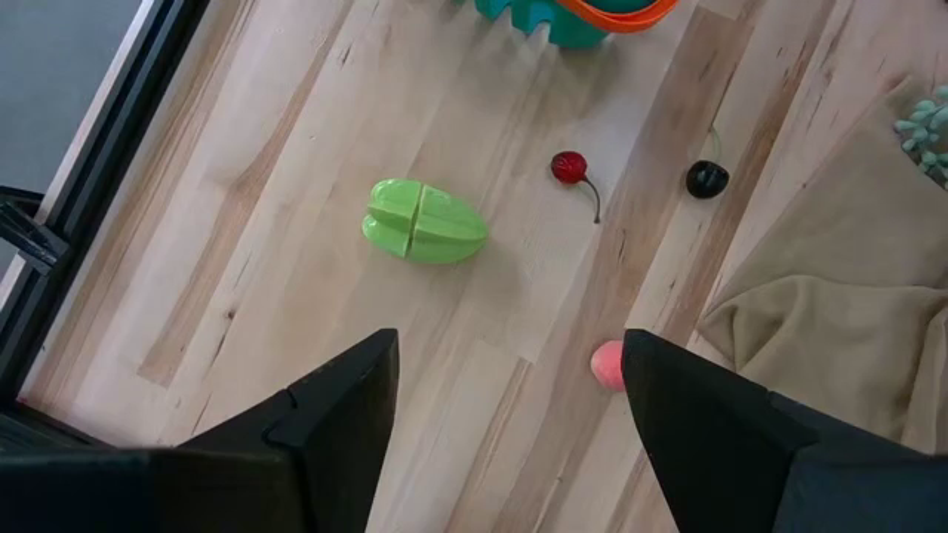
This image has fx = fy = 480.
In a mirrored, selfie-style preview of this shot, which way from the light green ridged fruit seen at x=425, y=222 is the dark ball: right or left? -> left
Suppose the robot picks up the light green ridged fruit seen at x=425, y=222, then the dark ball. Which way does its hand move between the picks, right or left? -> right
